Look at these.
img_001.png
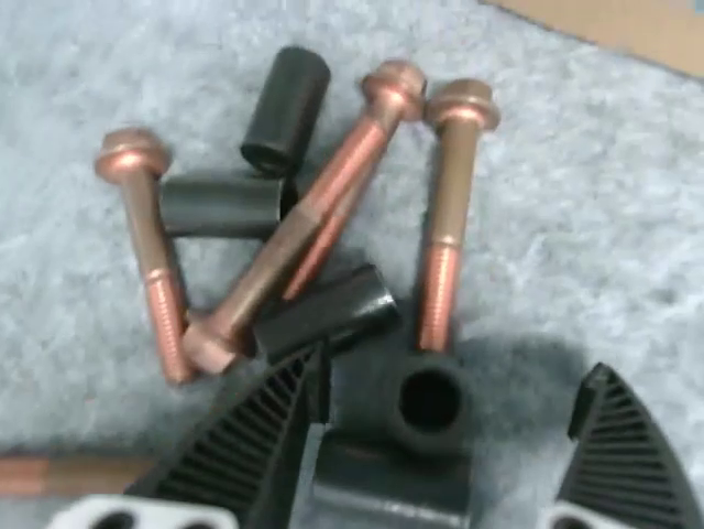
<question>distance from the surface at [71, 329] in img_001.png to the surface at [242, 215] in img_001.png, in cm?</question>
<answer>Approximately 5.9 cm</answer>
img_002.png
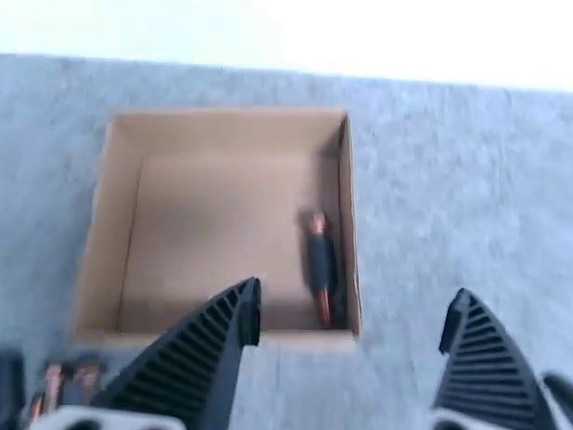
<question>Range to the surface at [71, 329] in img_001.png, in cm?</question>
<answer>Approximately 14.0 cm</answer>
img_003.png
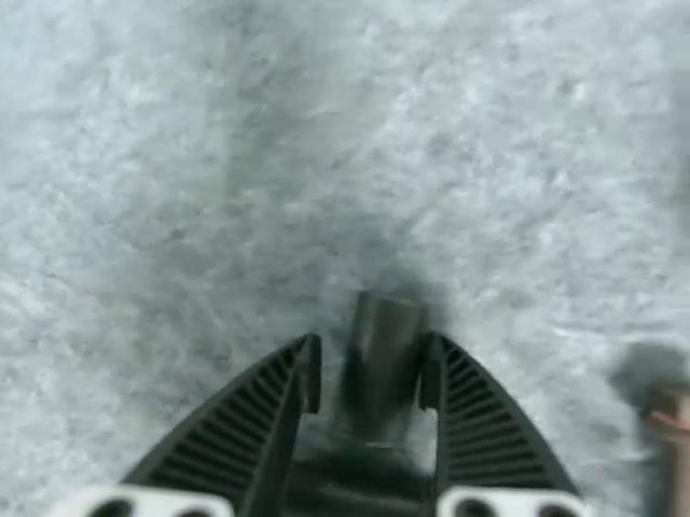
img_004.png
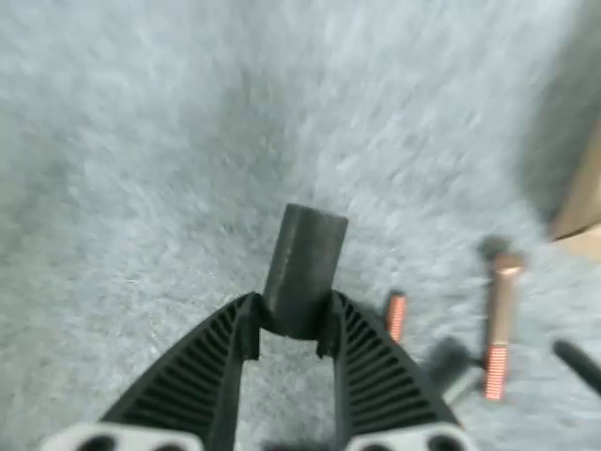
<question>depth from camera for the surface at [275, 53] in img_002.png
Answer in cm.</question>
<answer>Approximately 33.5 cm</answer>
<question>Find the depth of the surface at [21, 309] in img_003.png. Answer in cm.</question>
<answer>Approximately 15.0 cm</answer>
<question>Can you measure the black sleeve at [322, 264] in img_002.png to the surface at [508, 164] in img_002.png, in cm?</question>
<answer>Approximately 15.8 cm</answer>
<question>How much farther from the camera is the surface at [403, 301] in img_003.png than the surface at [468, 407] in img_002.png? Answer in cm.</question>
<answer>3.4 cm</answer>
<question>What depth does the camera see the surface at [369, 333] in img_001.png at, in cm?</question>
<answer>Approximately 12.4 cm</answer>
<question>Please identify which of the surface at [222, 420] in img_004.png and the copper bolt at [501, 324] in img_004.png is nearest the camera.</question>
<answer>The surface at [222, 420] in img_004.png</answer>
